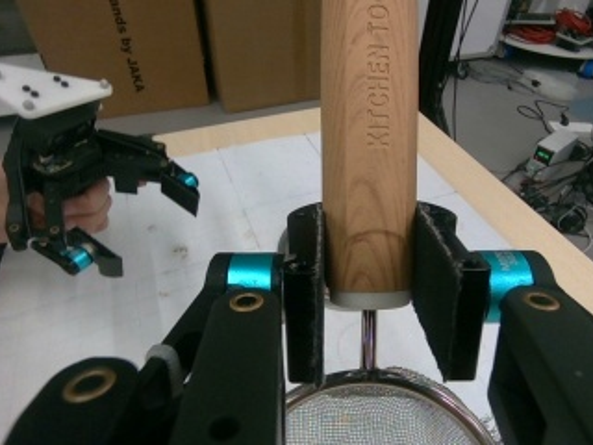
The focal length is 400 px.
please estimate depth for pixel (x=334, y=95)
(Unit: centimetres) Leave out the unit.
9.7
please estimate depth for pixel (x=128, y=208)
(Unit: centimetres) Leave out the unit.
48.3
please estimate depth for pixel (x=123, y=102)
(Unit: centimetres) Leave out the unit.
186.7
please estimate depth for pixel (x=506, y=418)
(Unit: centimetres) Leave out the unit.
6.5
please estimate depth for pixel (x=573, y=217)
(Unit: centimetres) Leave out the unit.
134.2
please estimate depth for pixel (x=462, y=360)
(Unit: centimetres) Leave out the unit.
7.6
